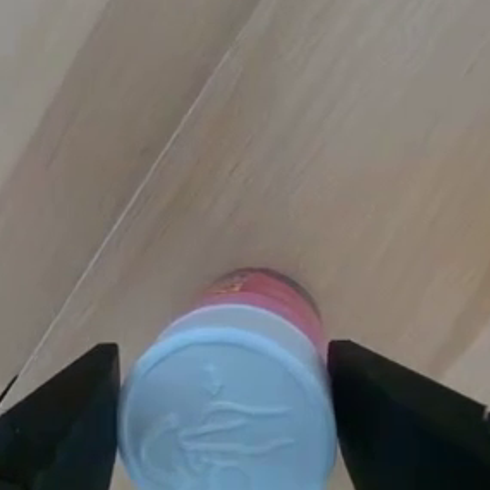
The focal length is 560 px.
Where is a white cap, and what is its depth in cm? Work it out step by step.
Pixel: (227, 427)
Opposite edges: (119, 422), (332, 422)
Span in the image = 332 − 119 = 213 px
Real span ≈ 3.6 cm
Depth = focal length × real span / span in the image = 560 × 3.6 / 213 = 9.5 cm
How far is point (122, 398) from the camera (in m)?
0.096
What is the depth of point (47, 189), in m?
0.212
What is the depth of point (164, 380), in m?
0.093
